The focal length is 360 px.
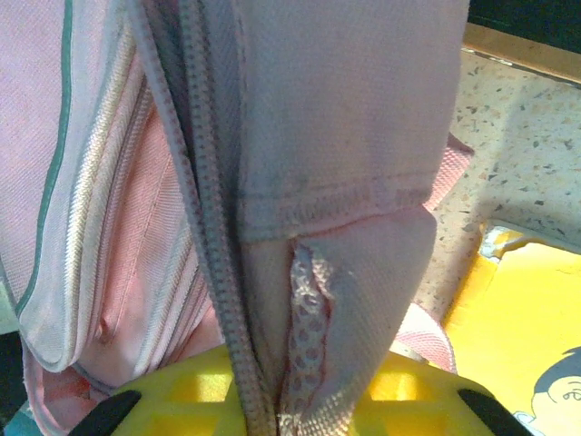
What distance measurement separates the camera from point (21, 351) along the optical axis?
23.2cm

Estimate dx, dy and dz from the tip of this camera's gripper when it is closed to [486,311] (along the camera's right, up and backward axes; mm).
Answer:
(78, -2, -52)

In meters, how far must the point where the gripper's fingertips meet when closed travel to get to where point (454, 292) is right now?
0.101

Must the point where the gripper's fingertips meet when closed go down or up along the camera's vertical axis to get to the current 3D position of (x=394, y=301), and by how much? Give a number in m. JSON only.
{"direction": "up", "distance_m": 0.020}

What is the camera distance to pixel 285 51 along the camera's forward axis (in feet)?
0.191

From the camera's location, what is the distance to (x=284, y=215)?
6.0 cm

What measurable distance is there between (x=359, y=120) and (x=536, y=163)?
10.6 centimetres

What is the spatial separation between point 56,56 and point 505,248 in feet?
0.609

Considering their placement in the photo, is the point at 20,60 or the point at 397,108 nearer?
the point at 397,108

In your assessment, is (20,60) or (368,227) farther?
(20,60)

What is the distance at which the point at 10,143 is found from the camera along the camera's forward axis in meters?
0.158

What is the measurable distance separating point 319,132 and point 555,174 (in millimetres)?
118

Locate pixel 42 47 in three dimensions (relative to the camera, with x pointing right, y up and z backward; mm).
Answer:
(-95, 66, -134)

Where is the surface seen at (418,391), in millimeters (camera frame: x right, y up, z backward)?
(24, -33, -68)

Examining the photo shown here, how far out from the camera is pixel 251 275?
0.061 m

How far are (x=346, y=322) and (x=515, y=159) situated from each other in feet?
0.388

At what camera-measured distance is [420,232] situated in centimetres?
7.5

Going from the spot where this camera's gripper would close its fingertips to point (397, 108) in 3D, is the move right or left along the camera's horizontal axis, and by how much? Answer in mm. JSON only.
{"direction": "right", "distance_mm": 20}

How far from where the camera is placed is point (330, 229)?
0.063m

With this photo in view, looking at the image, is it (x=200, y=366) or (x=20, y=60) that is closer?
(x=200, y=366)

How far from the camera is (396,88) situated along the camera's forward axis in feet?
0.234

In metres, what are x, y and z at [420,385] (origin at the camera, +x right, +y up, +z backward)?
(0.025, -0.031, -0.067)

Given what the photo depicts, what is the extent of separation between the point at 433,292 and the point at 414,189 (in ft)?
0.350

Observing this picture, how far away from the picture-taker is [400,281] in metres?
0.068
